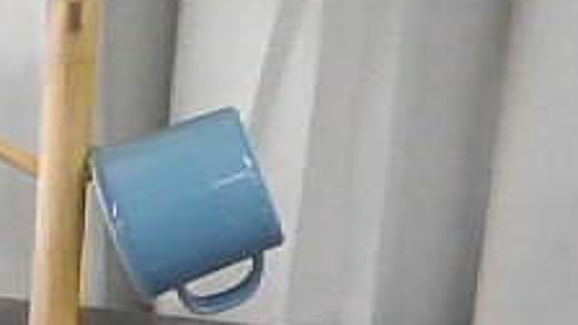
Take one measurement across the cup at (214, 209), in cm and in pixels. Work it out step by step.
Actual span ≈ 6.7 cm
Endpoints: (117, 244), (268, 191)
Apparent span = sqrt((268 - 117)^2 + (244 - 191)^2) = 160 px
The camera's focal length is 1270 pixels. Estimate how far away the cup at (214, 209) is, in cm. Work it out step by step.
Distance = focal length * actual span / apparent span = 1270 * 6.7 / 160 = 53.2 cm
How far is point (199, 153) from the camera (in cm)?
53.5
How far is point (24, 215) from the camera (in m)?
0.715
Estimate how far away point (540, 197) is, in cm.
69.5
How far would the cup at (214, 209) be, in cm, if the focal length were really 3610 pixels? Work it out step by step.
Distance = focal length * actual span / apparent span = 3610 * 6.7 / 160 = 151.2 cm
